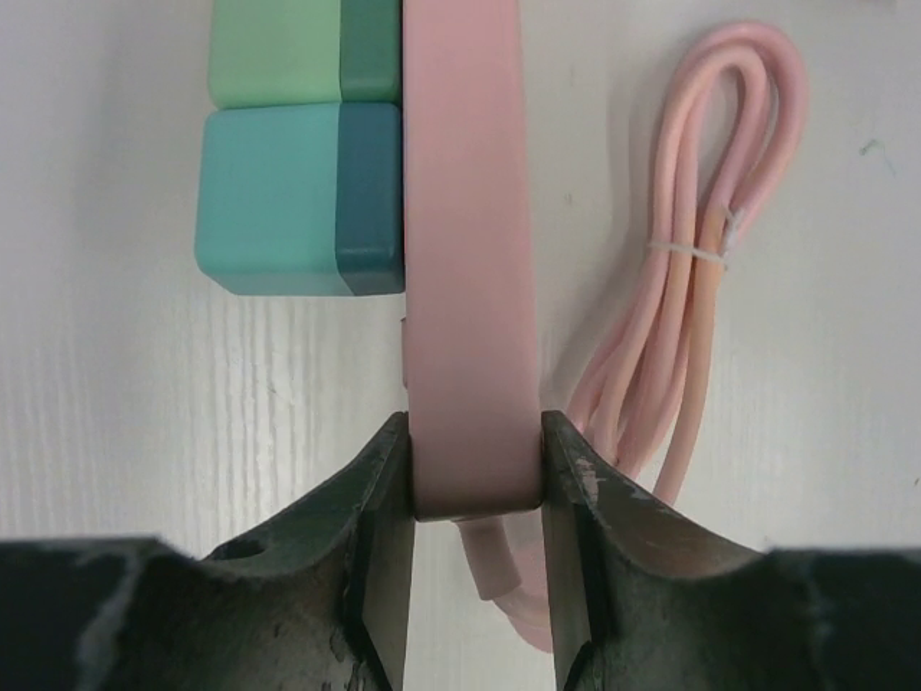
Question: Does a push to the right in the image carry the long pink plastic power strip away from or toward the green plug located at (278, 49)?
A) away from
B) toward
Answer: A

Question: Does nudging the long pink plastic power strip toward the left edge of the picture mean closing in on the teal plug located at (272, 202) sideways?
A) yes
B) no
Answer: A

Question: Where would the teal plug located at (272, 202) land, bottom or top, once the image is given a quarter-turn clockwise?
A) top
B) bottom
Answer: A

